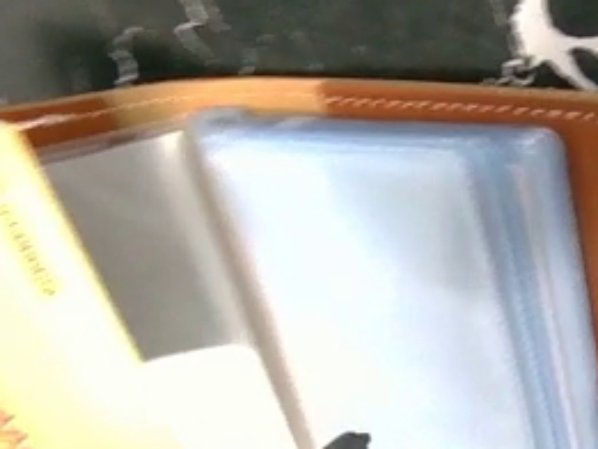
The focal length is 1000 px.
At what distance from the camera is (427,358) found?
0.183 m

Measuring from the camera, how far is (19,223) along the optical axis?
16.0cm

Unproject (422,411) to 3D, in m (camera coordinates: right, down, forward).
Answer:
(0.024, 0.036, 0.192)

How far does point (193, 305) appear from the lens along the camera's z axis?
0.691 ft

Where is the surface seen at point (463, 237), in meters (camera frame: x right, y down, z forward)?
(0.027, 0.002, 0.163)

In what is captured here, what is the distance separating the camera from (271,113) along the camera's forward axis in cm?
18.4

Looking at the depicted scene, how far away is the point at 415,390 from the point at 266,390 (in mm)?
42

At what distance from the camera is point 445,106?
16.3cm

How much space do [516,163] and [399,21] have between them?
0.032 m

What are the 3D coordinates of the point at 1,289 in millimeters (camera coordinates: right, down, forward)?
(-44, 11, 165)

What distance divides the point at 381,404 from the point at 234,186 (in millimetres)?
51

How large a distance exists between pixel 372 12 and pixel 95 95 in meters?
0.058

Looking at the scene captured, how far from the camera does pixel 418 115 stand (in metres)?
0.166

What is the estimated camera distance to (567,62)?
15.3 cm

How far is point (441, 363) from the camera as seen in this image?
0.182 meters

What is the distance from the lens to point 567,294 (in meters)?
0.164
